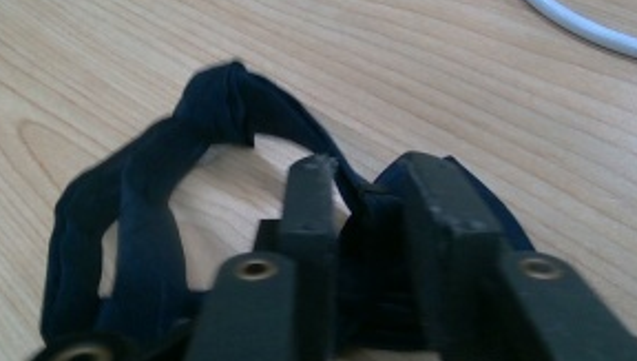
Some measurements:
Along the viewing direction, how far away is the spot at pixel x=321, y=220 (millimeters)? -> 77 millimeters.
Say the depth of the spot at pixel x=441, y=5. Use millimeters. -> 168 millimeters.
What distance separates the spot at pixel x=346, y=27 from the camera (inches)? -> 6.6 inches.
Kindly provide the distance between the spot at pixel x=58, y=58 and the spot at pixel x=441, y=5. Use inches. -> 5.5 inches.
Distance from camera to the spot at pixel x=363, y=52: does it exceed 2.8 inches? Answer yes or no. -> Yes.
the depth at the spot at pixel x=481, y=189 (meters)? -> 0.126 meters.
